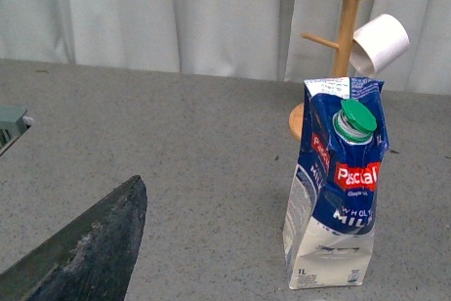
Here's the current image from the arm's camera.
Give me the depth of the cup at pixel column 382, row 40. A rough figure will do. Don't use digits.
twenty-one inches

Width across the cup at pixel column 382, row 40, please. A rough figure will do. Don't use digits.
three inches

